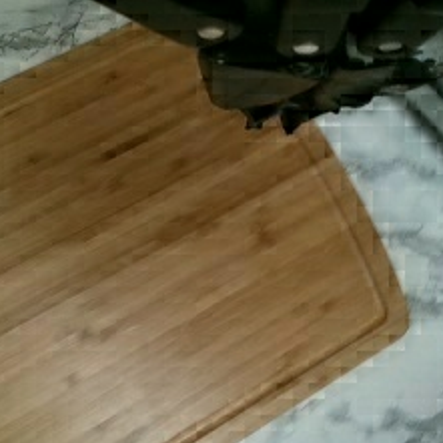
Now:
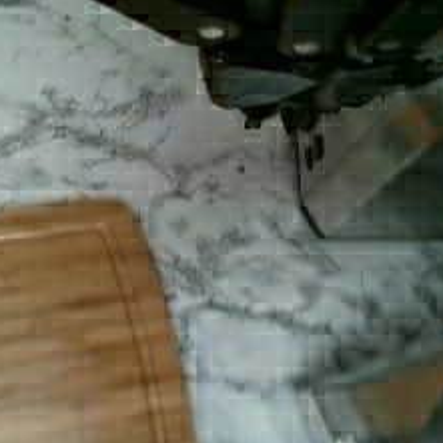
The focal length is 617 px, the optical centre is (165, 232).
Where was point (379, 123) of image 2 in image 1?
out of view
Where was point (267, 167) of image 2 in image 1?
out of view
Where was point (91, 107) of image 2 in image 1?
out of view
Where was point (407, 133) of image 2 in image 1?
out of view
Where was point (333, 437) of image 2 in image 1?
out of view
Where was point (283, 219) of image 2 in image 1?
out of view
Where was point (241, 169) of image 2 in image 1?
out of view
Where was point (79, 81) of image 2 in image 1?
out of view
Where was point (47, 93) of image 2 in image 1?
out of view
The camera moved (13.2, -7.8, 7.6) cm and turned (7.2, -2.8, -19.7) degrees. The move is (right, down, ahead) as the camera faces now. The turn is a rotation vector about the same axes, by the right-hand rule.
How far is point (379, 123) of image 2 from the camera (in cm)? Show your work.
In image 1: out of view, so can't triangulate
Estimated depth ≈ 32.4 cm
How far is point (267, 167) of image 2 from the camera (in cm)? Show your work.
In image 1: out of view, so can't triangulate
Estimated depth ≈ 45.6 cm
